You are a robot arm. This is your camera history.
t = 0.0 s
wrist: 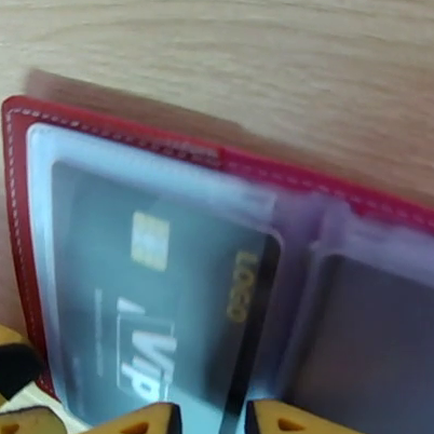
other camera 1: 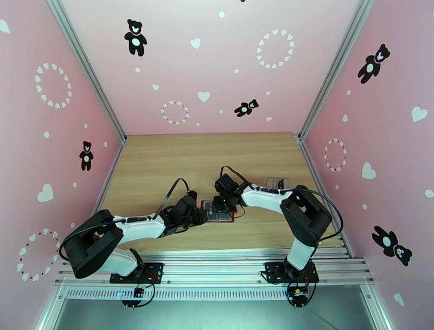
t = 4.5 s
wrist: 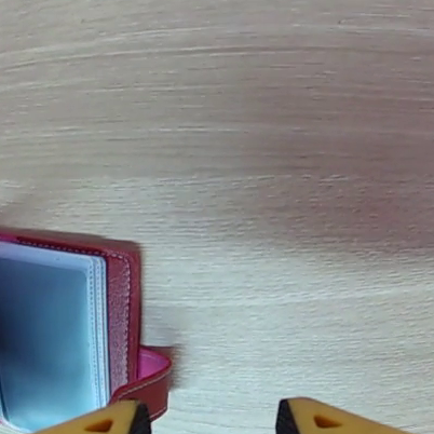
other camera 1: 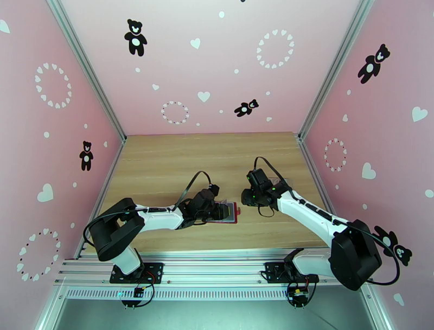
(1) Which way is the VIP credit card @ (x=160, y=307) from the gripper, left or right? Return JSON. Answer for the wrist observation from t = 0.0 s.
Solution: {"value": "left"}
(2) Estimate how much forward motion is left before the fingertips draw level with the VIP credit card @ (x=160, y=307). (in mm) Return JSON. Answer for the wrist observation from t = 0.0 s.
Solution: {"value_mm": 16}
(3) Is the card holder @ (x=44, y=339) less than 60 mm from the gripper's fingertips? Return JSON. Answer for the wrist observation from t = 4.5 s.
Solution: {"value": false}
